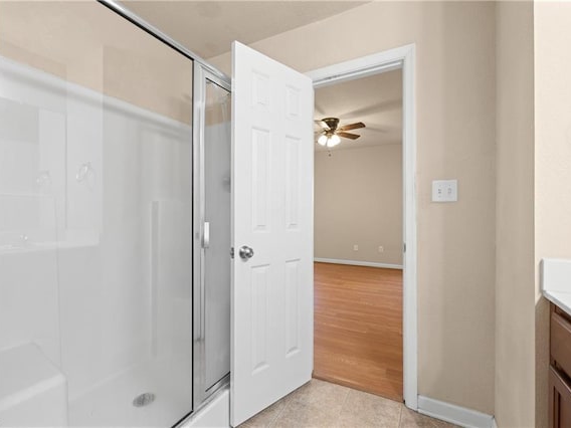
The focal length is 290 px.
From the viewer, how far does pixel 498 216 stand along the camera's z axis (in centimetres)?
147

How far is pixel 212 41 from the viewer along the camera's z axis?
2228 millimetres

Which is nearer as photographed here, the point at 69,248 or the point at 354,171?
the point at 69,248

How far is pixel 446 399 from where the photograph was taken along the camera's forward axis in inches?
63.0

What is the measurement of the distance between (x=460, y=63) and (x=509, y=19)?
352mm

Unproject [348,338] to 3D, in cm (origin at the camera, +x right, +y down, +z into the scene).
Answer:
(57, 113, 262)

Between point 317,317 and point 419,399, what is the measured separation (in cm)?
154

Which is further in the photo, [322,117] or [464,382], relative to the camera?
[322,117]

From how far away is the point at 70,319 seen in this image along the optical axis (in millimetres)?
1183

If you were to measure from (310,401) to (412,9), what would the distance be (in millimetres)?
2425

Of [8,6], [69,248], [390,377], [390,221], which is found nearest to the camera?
[8,6]

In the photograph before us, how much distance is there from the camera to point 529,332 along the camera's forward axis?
37.9 inches

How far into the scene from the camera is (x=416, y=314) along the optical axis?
1675mm

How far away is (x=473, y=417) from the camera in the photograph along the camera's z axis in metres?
1.53

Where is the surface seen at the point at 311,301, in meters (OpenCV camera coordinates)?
(0.17, 0.60, 1.97)

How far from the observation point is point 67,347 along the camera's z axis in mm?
1163

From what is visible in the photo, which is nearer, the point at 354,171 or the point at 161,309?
the point at 161,309

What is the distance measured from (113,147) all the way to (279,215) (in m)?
0.93

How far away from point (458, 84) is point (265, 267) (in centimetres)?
148

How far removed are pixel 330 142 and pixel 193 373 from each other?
339cm

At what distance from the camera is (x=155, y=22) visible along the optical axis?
202 cm

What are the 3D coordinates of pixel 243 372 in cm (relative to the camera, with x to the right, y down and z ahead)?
(-22, 85, 154)

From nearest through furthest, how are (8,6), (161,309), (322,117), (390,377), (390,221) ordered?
1. (8,6)
2. (161,309)
3. (390,377)
4. (322,117)
5. (390,221)
